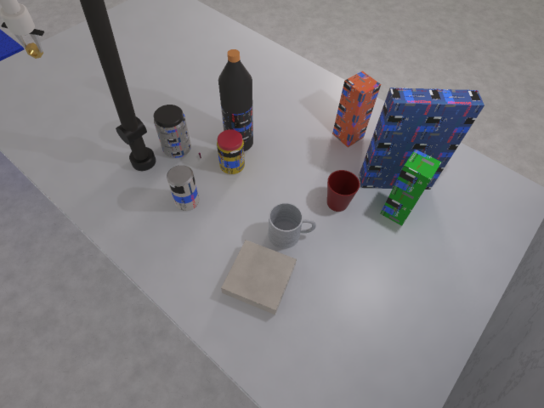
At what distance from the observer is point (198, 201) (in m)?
1.035

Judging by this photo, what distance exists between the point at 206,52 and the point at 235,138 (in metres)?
0.574

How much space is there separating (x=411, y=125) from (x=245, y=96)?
418 mm

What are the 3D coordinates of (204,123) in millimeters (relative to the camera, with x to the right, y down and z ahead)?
(-216, -257, 1212)

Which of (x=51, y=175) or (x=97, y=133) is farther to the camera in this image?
(x=97, y=133)

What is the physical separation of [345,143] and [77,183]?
2.599ft

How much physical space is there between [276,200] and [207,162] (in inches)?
9.50

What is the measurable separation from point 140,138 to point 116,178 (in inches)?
5.91

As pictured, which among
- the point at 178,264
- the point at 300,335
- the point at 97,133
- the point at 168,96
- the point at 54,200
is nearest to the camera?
the point at 300,335

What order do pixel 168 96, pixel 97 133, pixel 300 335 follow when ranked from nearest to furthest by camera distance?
1. pixel 300 335
2. pixel 97 133
3. pixel 168 96

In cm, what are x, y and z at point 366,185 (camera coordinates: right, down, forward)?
(26.9, -5.2, 107.8)

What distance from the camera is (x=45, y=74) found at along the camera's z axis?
4.337 ft

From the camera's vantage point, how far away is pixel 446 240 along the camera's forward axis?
1000mm

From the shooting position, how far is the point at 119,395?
4.481ft

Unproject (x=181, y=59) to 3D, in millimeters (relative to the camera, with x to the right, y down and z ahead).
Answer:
(-331, -527, 1387)

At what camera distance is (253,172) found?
1109mm

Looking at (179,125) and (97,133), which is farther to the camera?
(97,133)

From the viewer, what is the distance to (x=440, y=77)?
2.406m

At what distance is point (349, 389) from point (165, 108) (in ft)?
2.747

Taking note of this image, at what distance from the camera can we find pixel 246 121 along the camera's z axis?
105.6cm

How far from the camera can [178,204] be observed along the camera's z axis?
3.291 feet

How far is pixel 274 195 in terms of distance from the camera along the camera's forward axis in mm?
1065
